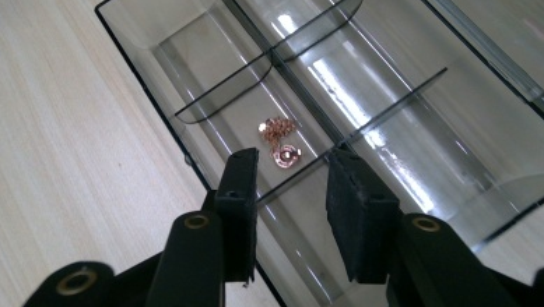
Q: I'd like the distance from the camera to pixel [120, 198]. (Unit: cm) Answer in JSON.
A: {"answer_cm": 17}
Q: Identify the one closer to the camera: pixel [287, 235] or pixel [38, 120]. Answer in JSON.
A: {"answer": "pixel [287, 235]"}
Q: Is pixel [169, 173] or is pixel [21, 27] the farther one from the camera? Answer in JSON.
A: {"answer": "pixel [21, 27]"}
Q: Please tell me the depth of pixel [272, 163] as seen from the camera. (Unit: cm) Answer in JSON.
A: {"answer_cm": 17}
Q: Estimate, in the real 3D scene, the distance from pixel [272, 163] to pixel [38, 120]. (Unit: cm) Answer in JSON.
A: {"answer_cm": 15}
Q: Please tell me the depth of pixel [512, 212] as seen from the camera. (Unit: cm) Answer in JSON.
A: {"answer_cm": 15}
Q: Give the 3D distance separating pixel [169, 173] and pixel [512, 212]. (Unit: cm) Answer in JSON.
A: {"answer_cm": 18}
